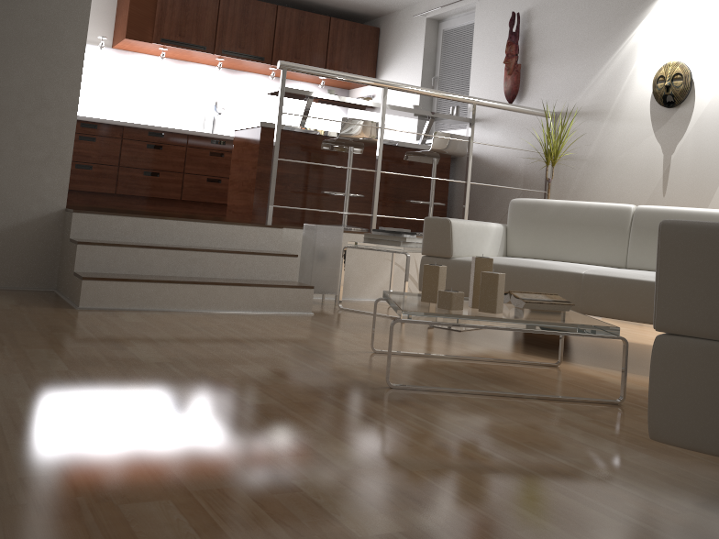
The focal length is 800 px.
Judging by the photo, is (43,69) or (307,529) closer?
(307,529)

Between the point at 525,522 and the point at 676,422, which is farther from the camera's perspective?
the point at 525,522

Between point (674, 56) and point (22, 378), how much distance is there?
443cm

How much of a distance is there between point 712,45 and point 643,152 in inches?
33.0

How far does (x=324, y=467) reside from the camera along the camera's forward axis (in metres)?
1.80

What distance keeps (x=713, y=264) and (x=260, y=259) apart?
3.36 metres

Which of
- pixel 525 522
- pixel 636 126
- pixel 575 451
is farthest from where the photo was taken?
pixel 636 126

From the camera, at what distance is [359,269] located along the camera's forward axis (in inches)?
213

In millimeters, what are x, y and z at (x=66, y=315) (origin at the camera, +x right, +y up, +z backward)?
(-1284, -194, -3629)

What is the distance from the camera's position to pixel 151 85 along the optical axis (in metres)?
8.16

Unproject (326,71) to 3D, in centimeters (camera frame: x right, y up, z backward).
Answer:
(-22, 130, -515)

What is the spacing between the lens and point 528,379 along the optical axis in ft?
9.94

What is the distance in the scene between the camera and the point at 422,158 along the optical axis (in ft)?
22.3

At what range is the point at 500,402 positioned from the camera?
8.50 ft

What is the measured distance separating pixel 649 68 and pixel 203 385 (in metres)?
4.10

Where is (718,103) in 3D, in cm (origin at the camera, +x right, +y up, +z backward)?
(222, 102, -482)

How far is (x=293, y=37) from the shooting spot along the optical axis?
8160mm

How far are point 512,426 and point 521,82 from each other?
4717 mm

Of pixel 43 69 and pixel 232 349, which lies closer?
pixel 232 349

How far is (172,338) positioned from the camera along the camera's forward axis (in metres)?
3.26

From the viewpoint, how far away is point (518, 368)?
10.7 feet

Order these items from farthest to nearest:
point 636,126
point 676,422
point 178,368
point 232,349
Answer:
point 636,126 → point 232,349 → point 178,368 → point 676,422

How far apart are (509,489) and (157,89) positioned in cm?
725
